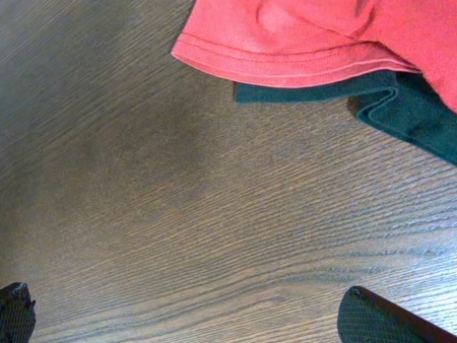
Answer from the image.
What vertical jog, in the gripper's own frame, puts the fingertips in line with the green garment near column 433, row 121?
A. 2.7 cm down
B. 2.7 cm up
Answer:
B
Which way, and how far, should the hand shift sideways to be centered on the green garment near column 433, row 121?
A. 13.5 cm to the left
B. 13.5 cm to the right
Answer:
B
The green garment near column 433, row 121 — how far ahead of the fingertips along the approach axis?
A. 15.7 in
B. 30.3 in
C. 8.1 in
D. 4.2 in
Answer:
D
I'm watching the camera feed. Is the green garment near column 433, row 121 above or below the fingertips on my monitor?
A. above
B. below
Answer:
A
